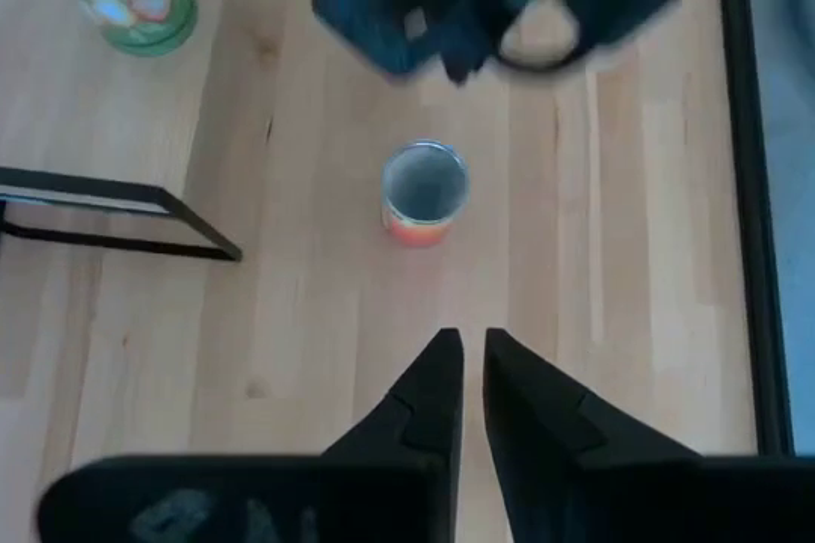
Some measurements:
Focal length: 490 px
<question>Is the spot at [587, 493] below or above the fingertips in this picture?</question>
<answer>Below.</answer>
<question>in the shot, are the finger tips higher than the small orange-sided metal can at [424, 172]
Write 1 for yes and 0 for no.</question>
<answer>0.</answer>
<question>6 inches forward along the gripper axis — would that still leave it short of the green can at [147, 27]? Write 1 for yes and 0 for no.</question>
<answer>1</answer>
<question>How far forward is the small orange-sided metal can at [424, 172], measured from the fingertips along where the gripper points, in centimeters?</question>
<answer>30 centimeters.</answer>
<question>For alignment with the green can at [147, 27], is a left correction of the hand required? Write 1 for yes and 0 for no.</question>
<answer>1</answer>
